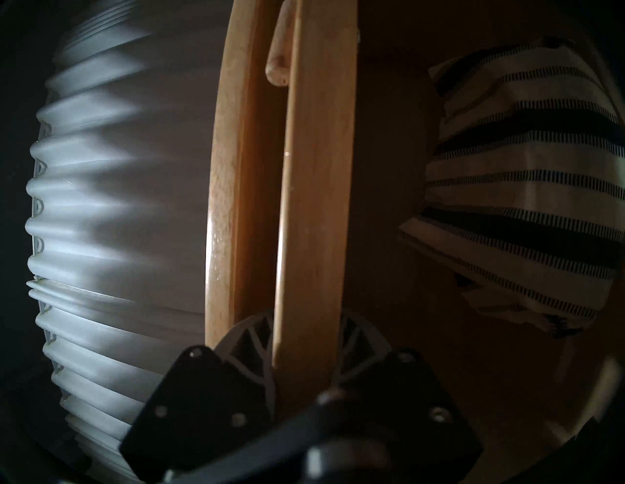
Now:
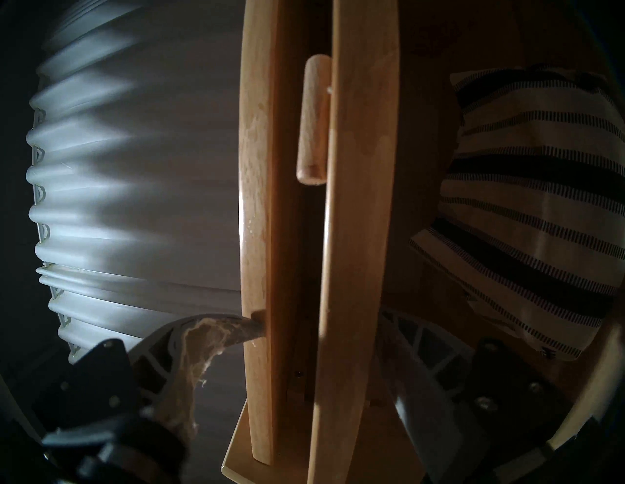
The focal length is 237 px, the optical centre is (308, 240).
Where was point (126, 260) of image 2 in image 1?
[116, 281]
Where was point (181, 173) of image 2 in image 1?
[179, 196]
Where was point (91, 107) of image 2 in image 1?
[96, 127]
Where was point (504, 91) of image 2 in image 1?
[476, 68]
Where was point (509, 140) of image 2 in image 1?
[486, 111]
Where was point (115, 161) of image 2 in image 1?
[115, 180]
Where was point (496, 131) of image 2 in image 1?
[474, 107]
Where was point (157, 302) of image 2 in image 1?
[143, 326]
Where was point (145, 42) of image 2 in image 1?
[153, 68]
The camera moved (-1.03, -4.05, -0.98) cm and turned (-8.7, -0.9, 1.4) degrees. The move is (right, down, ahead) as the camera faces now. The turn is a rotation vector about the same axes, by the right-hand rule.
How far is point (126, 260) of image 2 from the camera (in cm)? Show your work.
Match in image 1: (116, 281)
Lens distortion: too large to triangulate
Depth ≈ 104.1 cm
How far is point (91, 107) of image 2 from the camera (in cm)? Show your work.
Match in image 1: (96, 127)
Lens distortion: too large to triangulate
Depth ≈ 88.2 cm
